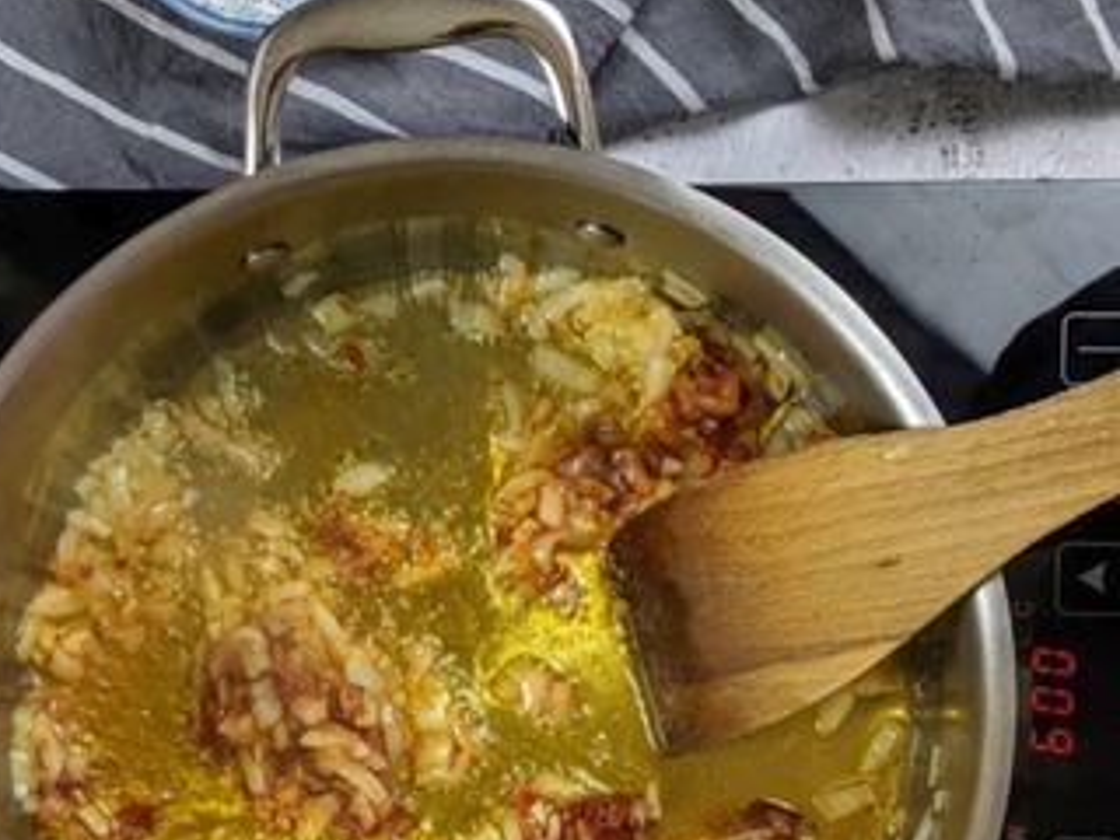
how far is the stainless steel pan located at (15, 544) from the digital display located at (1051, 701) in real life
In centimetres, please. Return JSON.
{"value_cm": 28.6}
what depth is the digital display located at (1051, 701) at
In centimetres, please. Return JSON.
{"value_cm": 102.5}
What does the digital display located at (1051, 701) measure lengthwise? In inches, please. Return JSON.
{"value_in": 1.2}
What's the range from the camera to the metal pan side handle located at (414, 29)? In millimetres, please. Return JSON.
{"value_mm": 951}
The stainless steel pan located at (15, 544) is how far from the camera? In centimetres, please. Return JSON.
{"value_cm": 100.5}
